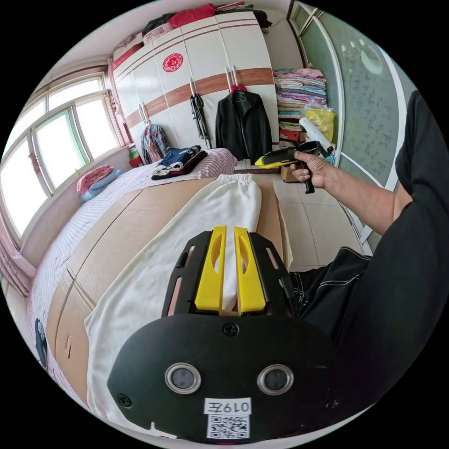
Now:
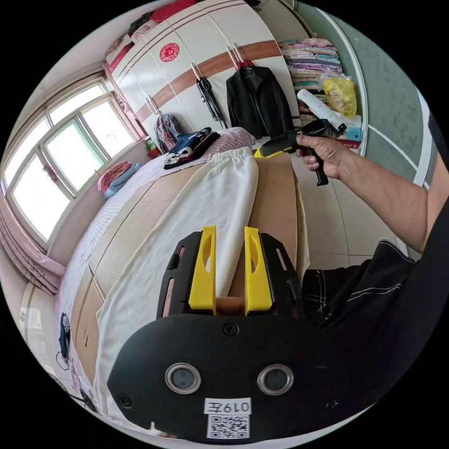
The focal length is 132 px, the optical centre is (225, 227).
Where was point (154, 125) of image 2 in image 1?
[141, 133]
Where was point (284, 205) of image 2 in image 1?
[270, 220]
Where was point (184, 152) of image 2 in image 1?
[175, 166]
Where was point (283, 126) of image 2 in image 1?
[263, 150]
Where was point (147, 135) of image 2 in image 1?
[132, 142]
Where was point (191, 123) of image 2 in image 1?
[178, 138]
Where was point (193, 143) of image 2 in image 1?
[185, 159]
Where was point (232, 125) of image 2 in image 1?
[217, 145]
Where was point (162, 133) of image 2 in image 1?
[148, 142]
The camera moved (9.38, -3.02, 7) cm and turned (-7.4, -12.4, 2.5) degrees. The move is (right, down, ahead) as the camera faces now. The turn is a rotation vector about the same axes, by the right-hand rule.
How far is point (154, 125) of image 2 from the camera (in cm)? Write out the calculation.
In image 1: (141, 133)
Lens distortion: too large to triangulate
Depth ≈ 219.9 cm
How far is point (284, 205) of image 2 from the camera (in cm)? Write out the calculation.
In image 1: (270, 220)
Lens distortion: small
Corrected for the turn = (270, 220) rotated by (7.4, 12.4, -2.5) degrees = (305, 198)
Disparity in x = 305 - 284 = 21 px
Pixels from centre = 305 - 225 = 80 px
Depth = (focal length × move right - pixels from centre × move ahead) / disparity = (132 × 9.38 - 80 × 7) / 21 = (1238.16 - 560) / 21 = 678.16 / 21 = 32.3 cm
